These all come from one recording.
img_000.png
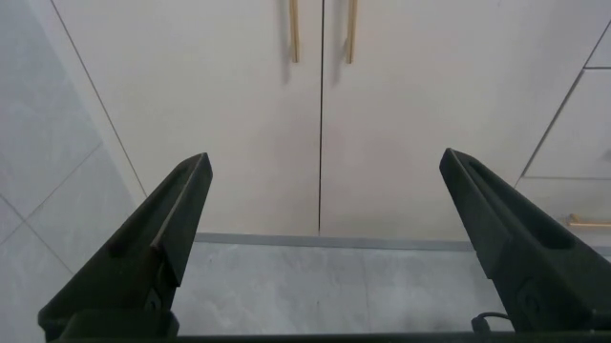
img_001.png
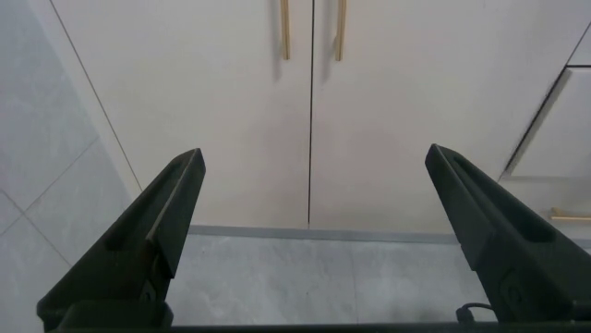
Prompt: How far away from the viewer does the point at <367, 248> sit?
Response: About 33.1 inches.

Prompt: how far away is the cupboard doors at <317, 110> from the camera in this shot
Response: About 21.4 inches.

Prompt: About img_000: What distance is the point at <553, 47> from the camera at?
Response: About 17.6 inches.

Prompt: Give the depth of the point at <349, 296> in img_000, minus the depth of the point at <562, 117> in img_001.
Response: 9.5 inches.

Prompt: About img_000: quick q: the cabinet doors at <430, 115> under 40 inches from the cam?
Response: Yes.

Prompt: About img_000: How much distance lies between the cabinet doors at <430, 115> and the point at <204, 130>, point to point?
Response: About 16.1 inches.

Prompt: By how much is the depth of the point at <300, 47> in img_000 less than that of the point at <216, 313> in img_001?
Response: 9.6 inches.

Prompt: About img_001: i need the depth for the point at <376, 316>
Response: About 27.5 inches.

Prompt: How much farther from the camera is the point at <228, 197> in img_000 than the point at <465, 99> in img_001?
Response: 6.9 inches.

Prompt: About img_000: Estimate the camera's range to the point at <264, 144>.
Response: About 23.3 inches.

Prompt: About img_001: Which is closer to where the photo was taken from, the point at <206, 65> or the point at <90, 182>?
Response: The point at <206, 65>.

